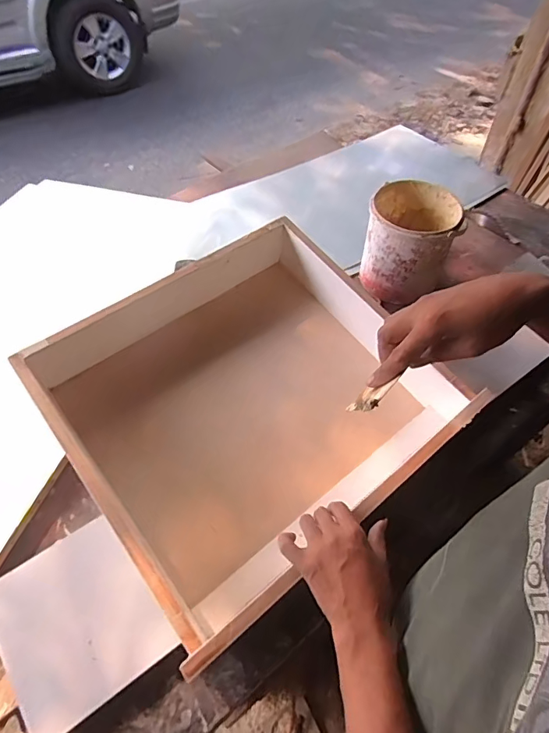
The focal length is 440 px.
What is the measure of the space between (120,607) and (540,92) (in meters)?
2.440

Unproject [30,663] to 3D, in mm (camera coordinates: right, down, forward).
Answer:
(-295, 358, 545)

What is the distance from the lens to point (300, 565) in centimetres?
47.6

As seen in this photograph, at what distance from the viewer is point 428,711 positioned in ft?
1.226

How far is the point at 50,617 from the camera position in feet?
1.878

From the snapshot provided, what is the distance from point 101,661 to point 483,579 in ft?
1.594

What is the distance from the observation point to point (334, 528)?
1.596 feet

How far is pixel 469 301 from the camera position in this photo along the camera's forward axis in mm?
379

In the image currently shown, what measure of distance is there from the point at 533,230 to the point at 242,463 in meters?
0.946

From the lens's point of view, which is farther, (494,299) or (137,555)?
(137,555)

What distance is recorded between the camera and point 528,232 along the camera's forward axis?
3.580 ft

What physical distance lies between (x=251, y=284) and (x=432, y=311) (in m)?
0.462

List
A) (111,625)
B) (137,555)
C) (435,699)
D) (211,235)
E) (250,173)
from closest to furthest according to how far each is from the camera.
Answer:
(435,699), (137,555), (111,625), (211,235), (250,173)

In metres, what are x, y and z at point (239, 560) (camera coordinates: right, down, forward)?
(-0.049, 0.275, 0.630)

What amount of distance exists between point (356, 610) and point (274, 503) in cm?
28.0

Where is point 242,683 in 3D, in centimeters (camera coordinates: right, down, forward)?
(-4.2, 41.4, 58.1)

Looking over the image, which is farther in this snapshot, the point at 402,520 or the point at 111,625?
the point at 402,520

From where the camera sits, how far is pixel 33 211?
1.174 m

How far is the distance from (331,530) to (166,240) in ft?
3.172

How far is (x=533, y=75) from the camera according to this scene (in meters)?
1.834

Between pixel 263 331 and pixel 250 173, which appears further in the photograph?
pixel 250 173

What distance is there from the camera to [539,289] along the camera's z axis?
37.7cm

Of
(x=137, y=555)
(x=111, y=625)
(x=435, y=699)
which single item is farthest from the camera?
(x=111, y=625)
